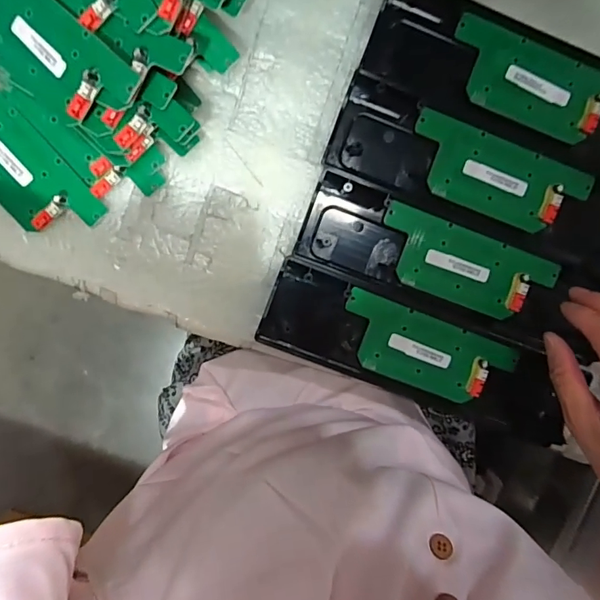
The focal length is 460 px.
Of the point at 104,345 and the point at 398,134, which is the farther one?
the point at 104,345

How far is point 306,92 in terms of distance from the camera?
32.8 centimetres

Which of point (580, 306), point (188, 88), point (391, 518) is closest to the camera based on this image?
point (391, 518)

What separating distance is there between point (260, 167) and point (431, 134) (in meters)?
0.13

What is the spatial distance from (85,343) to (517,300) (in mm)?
1086

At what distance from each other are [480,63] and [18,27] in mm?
308

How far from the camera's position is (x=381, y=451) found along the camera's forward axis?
11.78 inches

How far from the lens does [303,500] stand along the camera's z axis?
0.702ft

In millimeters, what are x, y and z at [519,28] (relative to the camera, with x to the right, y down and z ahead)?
(156, -193, 320)

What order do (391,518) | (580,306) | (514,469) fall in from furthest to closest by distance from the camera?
(514,469), (580,306), (391,518)

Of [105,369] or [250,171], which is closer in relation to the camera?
[250,171]

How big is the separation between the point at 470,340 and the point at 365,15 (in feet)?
0.82

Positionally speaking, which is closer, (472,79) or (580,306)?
(580,306)

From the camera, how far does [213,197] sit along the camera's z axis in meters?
0.34

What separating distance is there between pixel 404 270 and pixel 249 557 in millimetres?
219

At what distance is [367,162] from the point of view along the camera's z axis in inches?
13.14

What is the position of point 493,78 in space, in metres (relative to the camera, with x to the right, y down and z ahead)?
(0.138, -0.159, 0.323)

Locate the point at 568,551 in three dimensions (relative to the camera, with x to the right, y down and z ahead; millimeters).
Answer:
(270, 252, 463)

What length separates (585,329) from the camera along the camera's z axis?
27.9 centimetres

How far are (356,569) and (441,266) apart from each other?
0.21 m

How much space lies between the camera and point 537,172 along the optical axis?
0.33 meters

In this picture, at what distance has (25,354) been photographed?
1.16 metres

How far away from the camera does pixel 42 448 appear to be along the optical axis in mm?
1211
